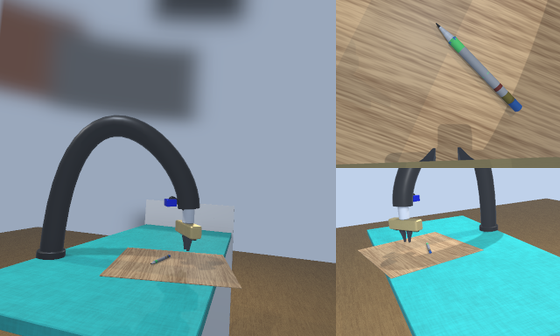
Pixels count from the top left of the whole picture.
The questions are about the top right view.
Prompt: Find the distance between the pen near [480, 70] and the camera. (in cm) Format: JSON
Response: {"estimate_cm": 17.7}

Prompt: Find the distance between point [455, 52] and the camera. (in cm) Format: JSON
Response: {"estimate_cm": 18.5}

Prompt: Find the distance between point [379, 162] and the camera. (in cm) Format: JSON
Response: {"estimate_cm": 18.6}

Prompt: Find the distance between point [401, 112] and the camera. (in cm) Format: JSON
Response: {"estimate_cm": 18.5}

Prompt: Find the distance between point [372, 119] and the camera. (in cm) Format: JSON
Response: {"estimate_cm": 18.4}

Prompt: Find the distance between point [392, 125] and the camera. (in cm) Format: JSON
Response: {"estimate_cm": 18.5}

